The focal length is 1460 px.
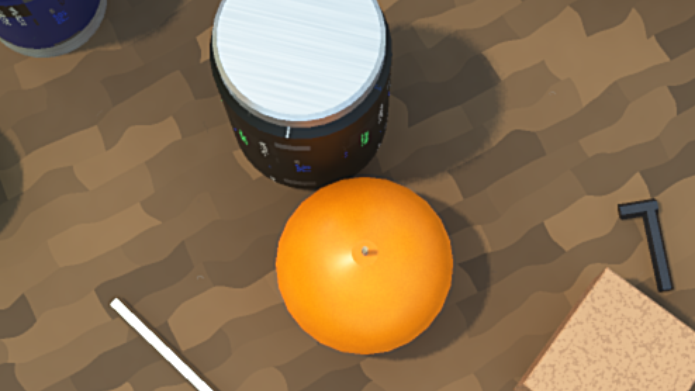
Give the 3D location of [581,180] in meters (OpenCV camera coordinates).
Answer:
(0.112, -0.007, 0.694)

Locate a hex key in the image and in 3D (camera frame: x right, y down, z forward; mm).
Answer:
[653, 238], at (144, 20, 681)

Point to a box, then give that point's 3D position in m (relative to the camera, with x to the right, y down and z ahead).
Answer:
(615,370), at (0.117, 0.076, 0.632)

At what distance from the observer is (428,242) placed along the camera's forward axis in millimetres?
625

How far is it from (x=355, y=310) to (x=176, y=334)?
0.348ft

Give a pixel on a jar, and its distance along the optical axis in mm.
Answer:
(303, 69), 570 mm

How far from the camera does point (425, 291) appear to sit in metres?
0.62

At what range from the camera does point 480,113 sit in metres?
0.70

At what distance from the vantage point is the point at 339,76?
569 mm

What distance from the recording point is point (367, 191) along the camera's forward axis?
2.067ft

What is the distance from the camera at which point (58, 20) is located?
2.181ft

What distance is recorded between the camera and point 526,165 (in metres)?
0.69

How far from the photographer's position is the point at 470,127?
2.294 ft

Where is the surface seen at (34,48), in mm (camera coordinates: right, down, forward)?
(-147, -69, 692)

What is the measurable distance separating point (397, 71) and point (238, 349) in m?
0.15
